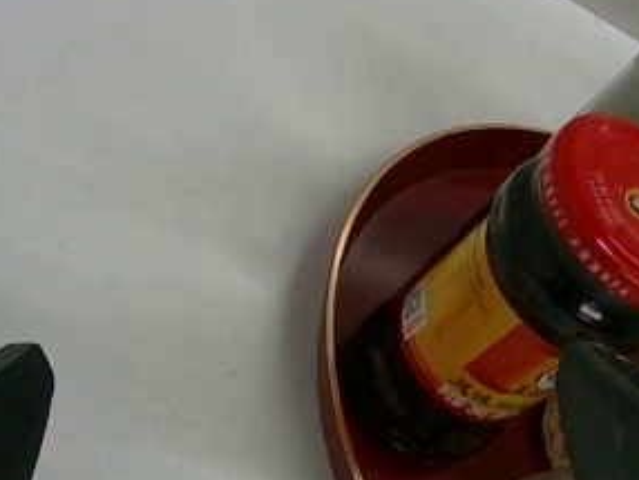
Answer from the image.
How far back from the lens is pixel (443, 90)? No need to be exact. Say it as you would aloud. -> forty-seven centimetres
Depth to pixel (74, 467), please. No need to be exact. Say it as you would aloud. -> twenty-seven centimetres
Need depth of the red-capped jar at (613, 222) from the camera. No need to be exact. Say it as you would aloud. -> twenty-three centimetres
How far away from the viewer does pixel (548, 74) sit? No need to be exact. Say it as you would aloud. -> fifty-three centimetres
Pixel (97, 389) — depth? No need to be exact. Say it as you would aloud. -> twenty-nine centimetres
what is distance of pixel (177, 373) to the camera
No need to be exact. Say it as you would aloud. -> thirty-one centimetres
